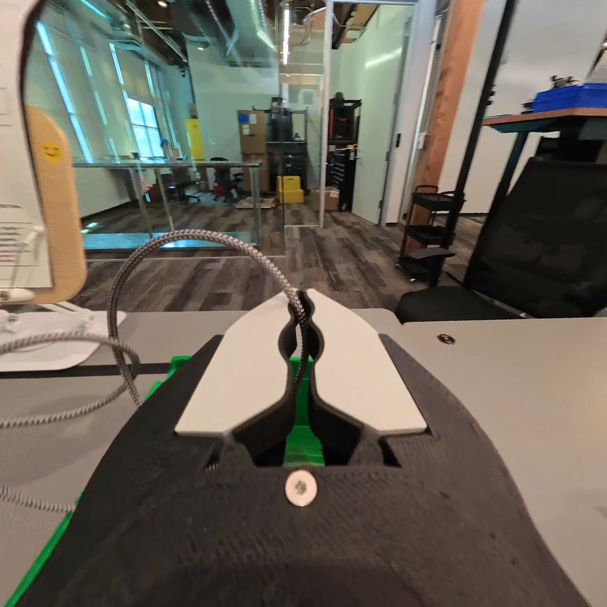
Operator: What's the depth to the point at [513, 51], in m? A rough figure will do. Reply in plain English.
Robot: Approximately 3.5 metres.
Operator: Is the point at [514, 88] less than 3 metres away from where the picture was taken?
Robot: no
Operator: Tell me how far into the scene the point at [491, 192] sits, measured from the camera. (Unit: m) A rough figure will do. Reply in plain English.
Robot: Roughly 4.4 metres.
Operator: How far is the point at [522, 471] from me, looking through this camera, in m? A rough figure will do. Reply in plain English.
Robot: I'd say 0.3 metres.
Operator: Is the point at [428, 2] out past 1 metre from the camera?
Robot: yes
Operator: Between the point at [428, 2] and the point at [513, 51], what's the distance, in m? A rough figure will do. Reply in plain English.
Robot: I get 1.6 metres.
